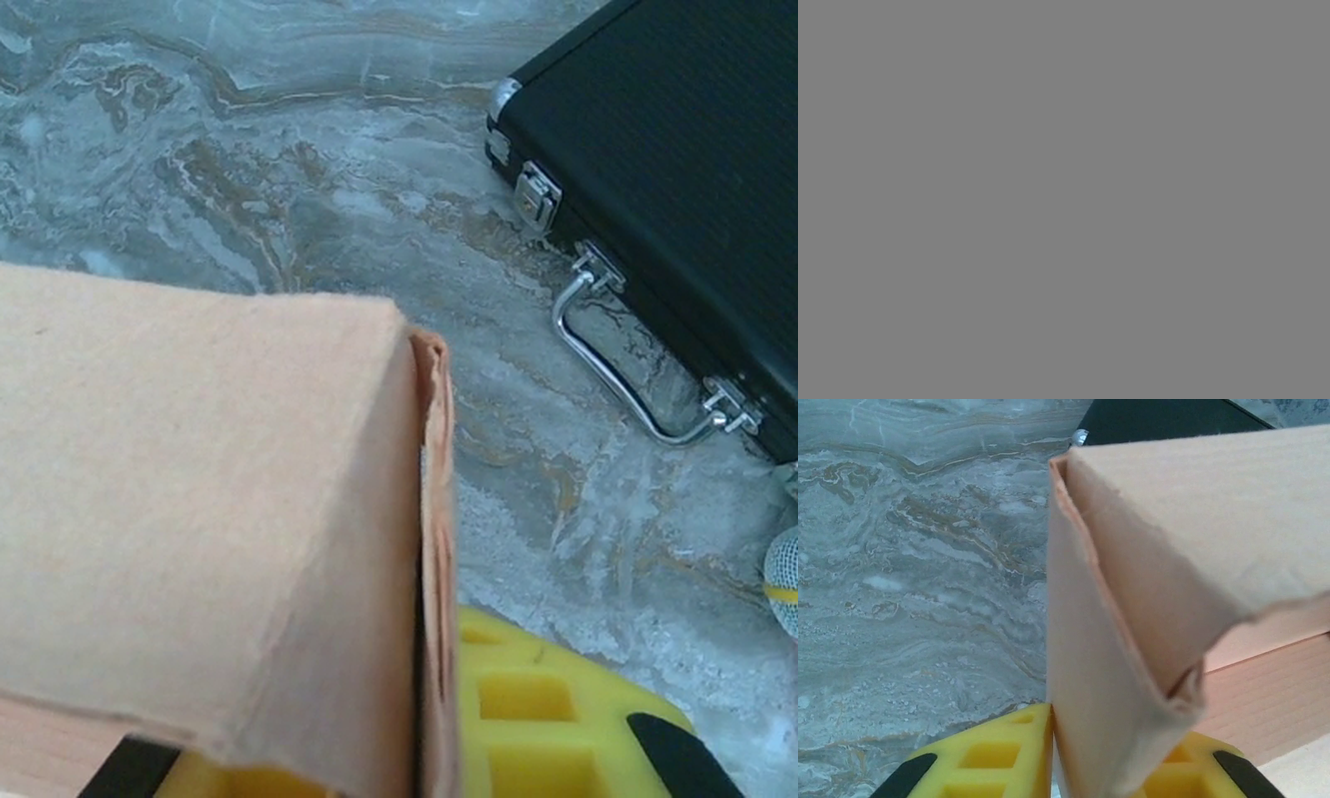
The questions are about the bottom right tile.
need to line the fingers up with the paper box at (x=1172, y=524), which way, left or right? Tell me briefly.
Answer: Right, judging by the image.
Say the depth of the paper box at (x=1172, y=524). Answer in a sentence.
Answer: It's 53 millimeters away.
